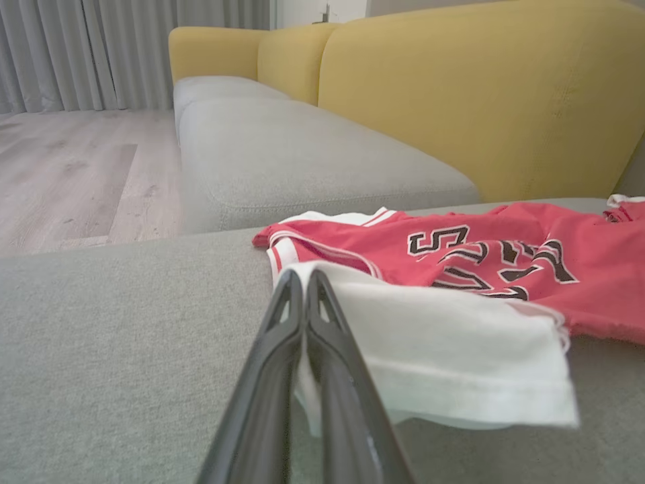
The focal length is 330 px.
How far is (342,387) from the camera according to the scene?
0.066 meters

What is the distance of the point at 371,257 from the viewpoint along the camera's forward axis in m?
0.286

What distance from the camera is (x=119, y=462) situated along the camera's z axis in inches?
5.23

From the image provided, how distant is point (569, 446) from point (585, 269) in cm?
19.2

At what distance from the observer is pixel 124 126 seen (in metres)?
2.349

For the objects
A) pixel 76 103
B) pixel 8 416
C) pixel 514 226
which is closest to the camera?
pixel 8 416

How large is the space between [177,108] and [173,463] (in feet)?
6.226

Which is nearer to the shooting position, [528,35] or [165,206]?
[528,35]

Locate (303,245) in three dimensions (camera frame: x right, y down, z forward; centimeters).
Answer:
(-1.6, 0.2, 26.2)

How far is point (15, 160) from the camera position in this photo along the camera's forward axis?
156.3cm

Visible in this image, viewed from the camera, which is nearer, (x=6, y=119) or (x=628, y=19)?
(x=628, y=19)

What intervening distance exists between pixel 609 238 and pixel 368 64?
0.988 meters

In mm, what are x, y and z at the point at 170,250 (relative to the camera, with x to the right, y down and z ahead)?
(-146, 8, 305)

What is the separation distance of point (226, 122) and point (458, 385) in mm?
915

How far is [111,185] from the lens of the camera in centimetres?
136.8

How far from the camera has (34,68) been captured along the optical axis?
2538 millimetres

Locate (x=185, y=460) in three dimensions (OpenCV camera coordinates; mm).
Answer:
(-61, 98, 137)

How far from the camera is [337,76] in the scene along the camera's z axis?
1318 mm

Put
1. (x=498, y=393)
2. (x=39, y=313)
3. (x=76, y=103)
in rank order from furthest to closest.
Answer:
(x=76, y=103) → (x=39, y=313) → (x=498, y=393)

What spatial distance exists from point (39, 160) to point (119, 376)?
199.9 cm

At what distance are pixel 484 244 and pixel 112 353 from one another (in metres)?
0.285

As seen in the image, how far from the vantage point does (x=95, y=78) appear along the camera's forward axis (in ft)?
9.036

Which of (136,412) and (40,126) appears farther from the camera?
(40,126)
